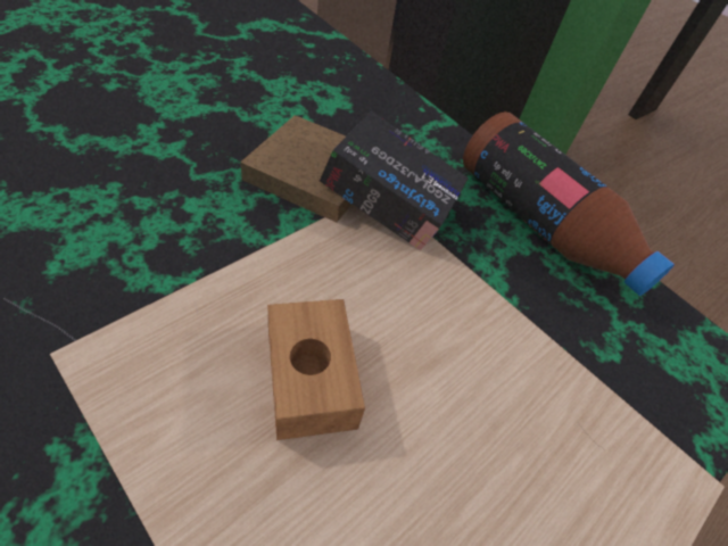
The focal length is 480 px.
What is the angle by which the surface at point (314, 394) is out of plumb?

about 90 deg

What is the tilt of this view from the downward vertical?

about 40 deg

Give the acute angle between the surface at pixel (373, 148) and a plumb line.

about 75 deg

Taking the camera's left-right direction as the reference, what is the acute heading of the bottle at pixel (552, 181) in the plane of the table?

about 55 deg

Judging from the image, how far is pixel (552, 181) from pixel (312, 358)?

about 215 millimetres

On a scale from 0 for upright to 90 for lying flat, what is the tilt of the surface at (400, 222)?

about 0 deg

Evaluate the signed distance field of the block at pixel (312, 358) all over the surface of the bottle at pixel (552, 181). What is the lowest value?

about 169 millimetres

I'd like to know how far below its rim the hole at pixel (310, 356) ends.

about 18 millimetres

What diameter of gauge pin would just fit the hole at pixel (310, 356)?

about 22 millimetres

